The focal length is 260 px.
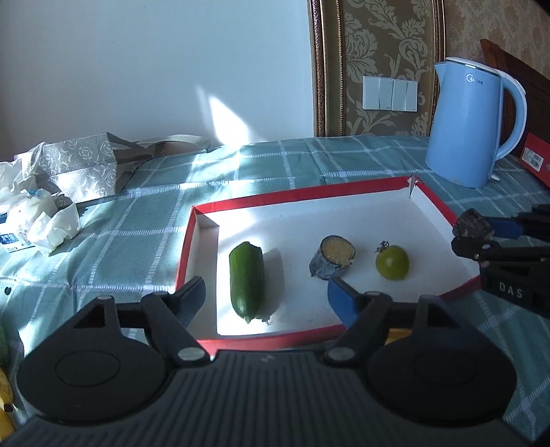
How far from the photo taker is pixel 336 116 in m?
0.591

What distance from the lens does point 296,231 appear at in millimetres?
304

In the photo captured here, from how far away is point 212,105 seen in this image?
25.38 inches

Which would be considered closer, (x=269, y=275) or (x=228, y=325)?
(x=228, y=325)

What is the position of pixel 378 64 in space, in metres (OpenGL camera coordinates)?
(0.283, 0.389, -0.519)

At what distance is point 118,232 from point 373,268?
13.49 inches

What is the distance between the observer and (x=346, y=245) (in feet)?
0.776

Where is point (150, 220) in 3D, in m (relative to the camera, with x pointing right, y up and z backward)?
(-0.172, -0.004, -0.353)

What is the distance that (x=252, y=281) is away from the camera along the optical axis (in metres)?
0.212

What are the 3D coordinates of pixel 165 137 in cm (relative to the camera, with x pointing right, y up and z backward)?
(-21.0, 16.7, -48.5)

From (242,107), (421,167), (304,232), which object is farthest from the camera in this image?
(242,107)

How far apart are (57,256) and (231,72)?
57.6 cm

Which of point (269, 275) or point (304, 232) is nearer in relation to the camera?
point (269, 275)

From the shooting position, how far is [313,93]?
557mm

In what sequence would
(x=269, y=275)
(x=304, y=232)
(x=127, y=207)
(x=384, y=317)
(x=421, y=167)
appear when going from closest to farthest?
(x=384, y=317)
(x=269, y=275)
(x=304, y=232)
(x=127, y=207)
(x=421, y=167)

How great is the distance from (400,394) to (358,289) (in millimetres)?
200

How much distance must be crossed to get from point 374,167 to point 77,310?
50.1 cm

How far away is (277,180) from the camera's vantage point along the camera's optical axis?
0.417 m

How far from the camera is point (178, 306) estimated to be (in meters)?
0.105

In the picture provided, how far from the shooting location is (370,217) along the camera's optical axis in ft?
1.023

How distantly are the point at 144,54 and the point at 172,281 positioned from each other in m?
0.619

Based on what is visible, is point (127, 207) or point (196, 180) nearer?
point (127, 207)

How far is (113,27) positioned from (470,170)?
35.97 inches
